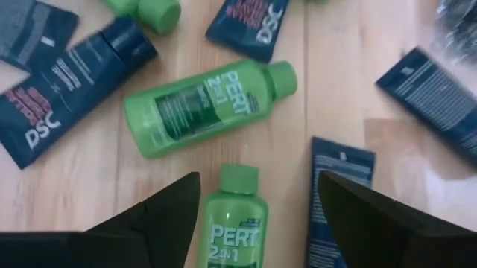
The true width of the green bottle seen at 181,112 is 34mm.
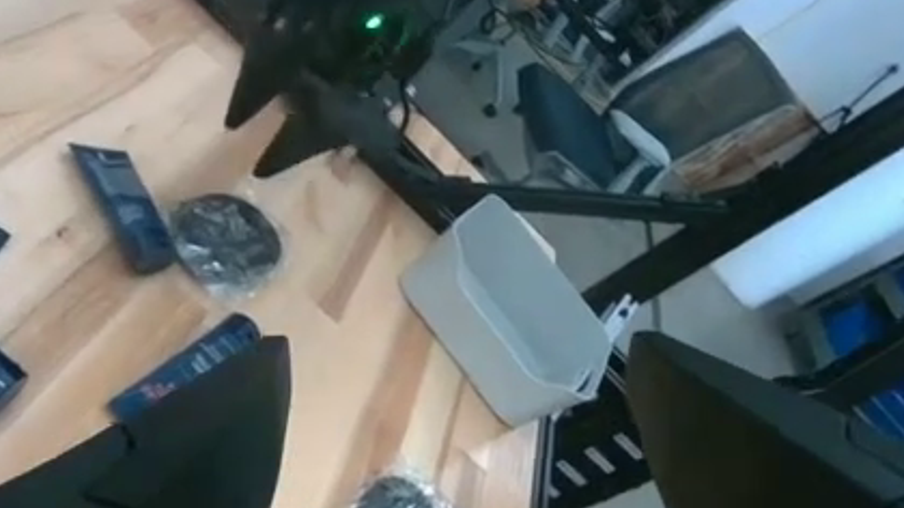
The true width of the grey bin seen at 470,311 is 186mm.
